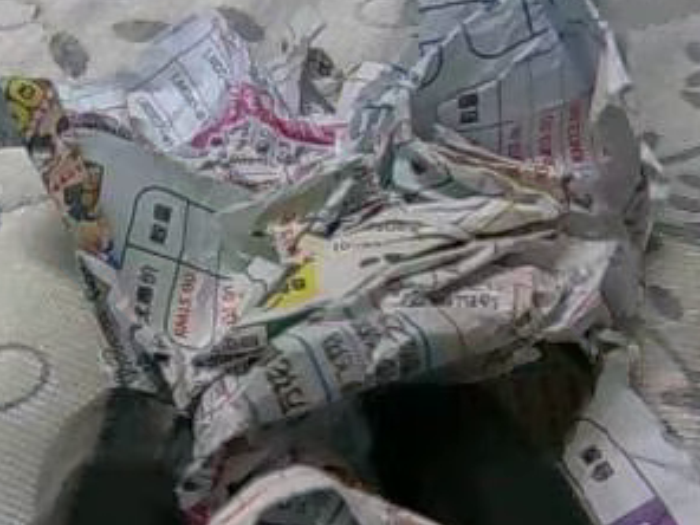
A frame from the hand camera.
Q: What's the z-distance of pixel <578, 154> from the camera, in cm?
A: 12
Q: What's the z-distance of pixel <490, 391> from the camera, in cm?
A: 9
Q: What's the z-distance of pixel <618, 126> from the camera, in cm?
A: 12
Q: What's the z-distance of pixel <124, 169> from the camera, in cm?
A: 11
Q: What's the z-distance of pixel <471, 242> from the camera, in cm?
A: 10
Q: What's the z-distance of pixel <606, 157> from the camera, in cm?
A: 12
